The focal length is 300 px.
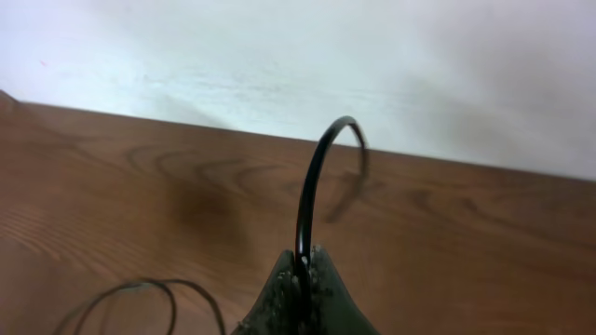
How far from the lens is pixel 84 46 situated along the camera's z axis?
1.809ft

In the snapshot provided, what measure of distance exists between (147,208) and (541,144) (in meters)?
0.687

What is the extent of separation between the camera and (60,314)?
0.541 metres

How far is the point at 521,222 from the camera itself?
17.85 inches

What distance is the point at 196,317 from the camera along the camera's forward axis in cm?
48.7

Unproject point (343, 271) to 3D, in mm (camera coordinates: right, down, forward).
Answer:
(75, 166, 474)

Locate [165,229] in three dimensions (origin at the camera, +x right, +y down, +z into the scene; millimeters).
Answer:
(-250, 122, 579)

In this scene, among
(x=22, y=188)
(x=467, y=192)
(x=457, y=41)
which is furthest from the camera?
(x=22, y=188)

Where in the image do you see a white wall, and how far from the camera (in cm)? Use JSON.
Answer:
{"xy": [298, 56], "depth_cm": 41.6}

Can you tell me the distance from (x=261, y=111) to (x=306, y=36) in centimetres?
20.8

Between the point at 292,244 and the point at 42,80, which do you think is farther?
the point at 42,80

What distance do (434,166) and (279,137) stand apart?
0.298 metres

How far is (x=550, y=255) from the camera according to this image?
426mm

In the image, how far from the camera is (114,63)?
569 millimetres

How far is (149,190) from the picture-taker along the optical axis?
0.632 meters

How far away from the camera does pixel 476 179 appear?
1.637 ft

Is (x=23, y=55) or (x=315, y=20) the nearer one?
(x=315, y=20)

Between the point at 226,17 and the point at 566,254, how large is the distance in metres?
0.570
